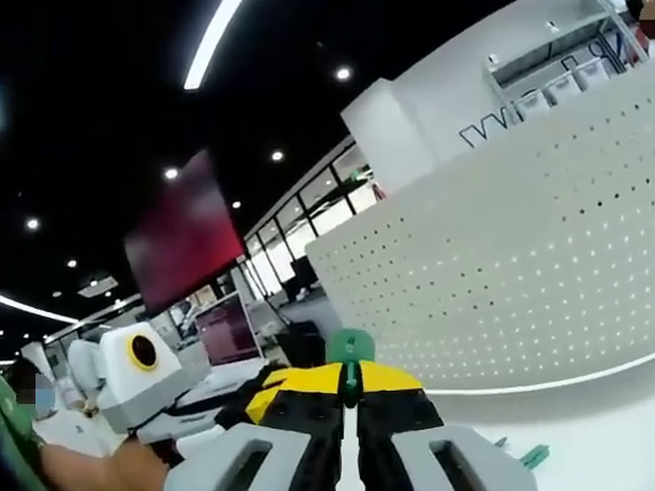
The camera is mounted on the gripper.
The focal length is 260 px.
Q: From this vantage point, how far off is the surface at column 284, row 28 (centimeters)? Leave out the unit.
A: 177.5
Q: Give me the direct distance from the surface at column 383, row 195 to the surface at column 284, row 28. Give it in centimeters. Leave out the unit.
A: 205.2
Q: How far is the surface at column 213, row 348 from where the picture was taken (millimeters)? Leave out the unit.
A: 859
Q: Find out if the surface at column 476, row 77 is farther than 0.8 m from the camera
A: Yes
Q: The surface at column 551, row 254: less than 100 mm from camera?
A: No
